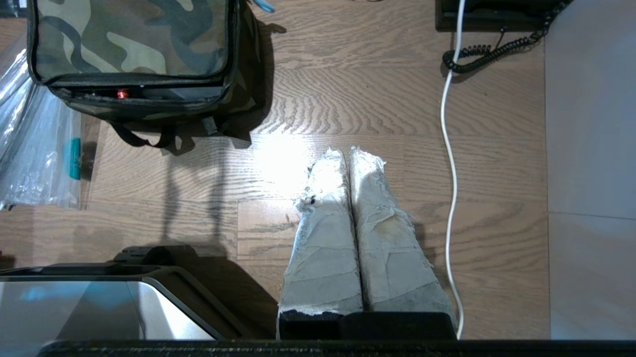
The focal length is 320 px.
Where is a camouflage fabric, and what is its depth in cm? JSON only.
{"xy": [102, 36], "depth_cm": 49.2}
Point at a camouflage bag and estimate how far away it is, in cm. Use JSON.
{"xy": [149, 63], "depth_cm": 48.3}
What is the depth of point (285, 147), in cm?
65.4
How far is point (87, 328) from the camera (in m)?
0.382
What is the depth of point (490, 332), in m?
0.630
